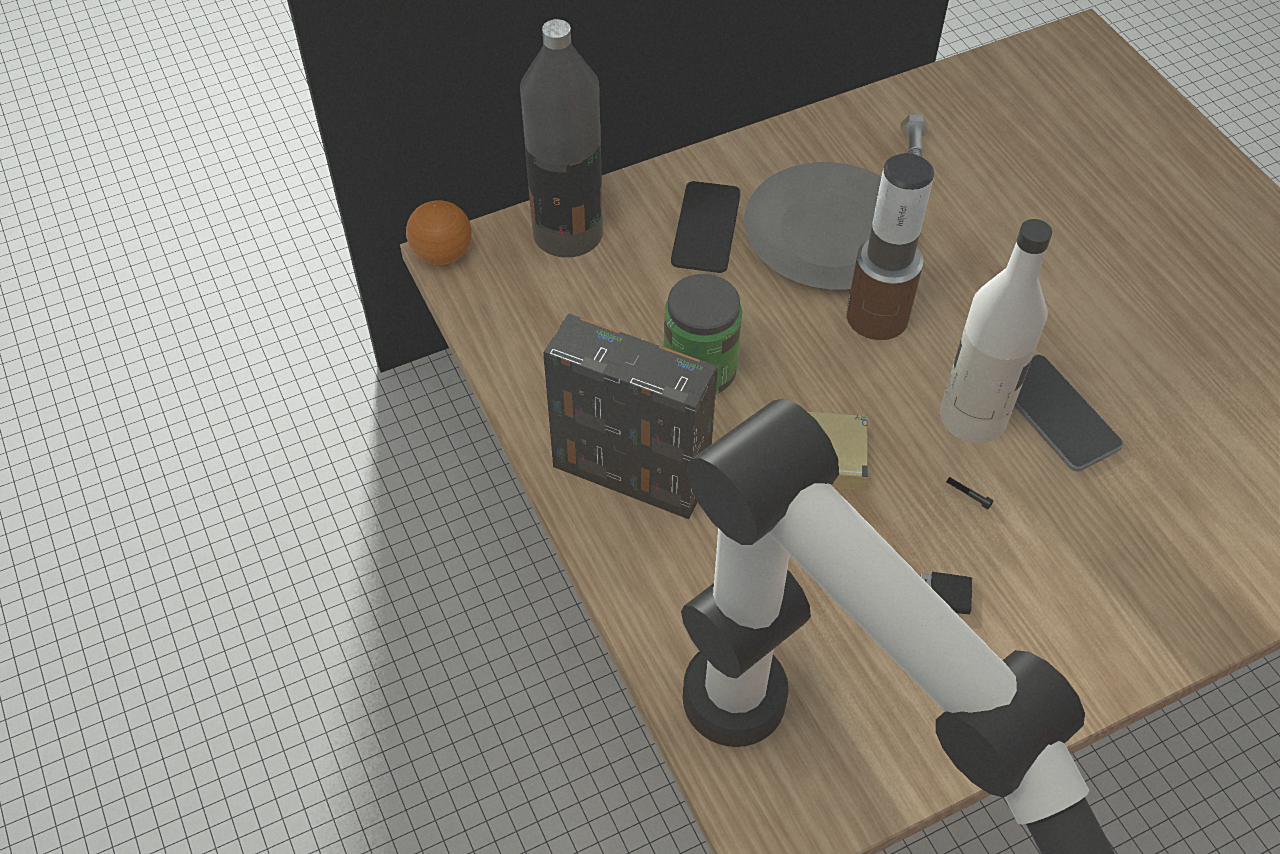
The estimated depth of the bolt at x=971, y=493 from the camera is 1.50 m.
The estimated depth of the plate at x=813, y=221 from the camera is 1.74 m.
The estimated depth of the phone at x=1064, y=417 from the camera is 1.56 m.
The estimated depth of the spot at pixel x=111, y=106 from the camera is 2.78 m.
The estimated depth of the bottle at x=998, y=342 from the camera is 1.41 m.
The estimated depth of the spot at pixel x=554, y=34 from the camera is 1.47 m.
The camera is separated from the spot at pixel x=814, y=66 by 2.30 m.
